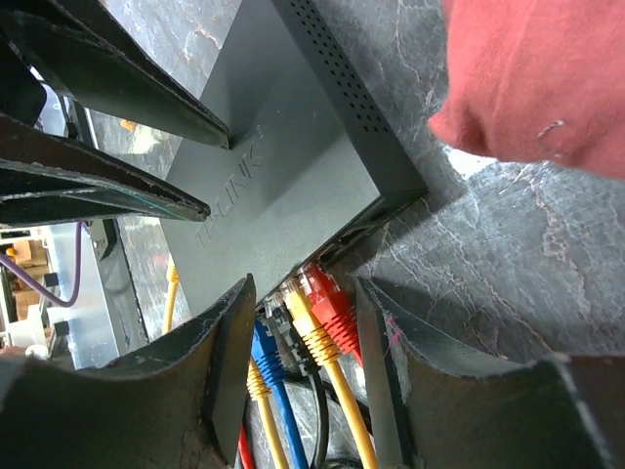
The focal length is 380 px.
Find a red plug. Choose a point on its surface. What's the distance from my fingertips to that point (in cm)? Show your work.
Where the fingertips would meet: pixel (305, 289), depth ~ 14.9 cm
Red plug: pixel (333, 310), depth ~ 14.7 cm
Ahead = object depth - fingertip depth = 14.7 - 14.9 = -0.2 cm
Right of the fingertips ~ 1.1 cm
Down from the fingertips ~ 0.8 cm
Total distance = sqrt(ahead**2 + right**2 + down**2) = sqrt((-0.2)**2 + 1.1**2 + 0.8**2) = 1.4 cm
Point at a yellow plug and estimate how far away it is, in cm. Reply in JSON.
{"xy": [324, 351], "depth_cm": 15.5}
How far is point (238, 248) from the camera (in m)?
0.175
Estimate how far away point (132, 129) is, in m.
0.339
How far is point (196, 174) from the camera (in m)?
0.197
